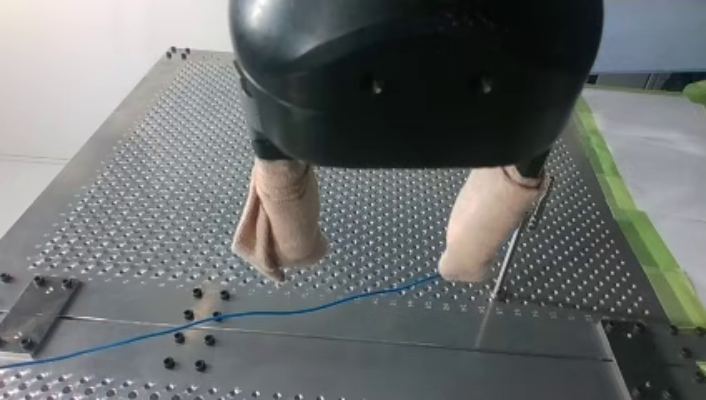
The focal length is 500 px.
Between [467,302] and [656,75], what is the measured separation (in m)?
0.831

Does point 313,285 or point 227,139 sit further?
point 227,139

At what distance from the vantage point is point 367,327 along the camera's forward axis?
0.544 metres

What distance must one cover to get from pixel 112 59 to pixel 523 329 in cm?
156.9

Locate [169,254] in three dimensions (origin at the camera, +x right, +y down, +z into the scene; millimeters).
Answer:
(-228, 46, 610)

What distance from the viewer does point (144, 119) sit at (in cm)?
85.4

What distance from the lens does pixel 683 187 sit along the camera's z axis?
0.799 metres

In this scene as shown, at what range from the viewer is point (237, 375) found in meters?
0.489

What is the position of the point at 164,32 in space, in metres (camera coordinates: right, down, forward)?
(-0.594, -0.559, 1.551)

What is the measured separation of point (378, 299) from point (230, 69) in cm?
66.6

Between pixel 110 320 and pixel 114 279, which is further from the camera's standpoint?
pixel 114 279

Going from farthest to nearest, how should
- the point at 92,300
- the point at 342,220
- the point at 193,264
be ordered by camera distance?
the point at 342,220
the point at 193,264
the point at 92,300

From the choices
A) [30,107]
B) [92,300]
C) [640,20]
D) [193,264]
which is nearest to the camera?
[92,300]

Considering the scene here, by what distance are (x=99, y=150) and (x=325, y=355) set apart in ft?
1.653

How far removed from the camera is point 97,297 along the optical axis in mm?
552

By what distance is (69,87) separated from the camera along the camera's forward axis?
67.00 inches

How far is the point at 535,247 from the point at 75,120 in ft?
5.582

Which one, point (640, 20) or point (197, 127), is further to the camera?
point (640, 20)

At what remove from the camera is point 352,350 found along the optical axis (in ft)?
1.704

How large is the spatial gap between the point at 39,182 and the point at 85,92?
380mm

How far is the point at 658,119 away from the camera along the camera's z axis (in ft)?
3.227

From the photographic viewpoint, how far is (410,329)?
54.6cm

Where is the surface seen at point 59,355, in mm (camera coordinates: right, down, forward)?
(-291, 136, 493)
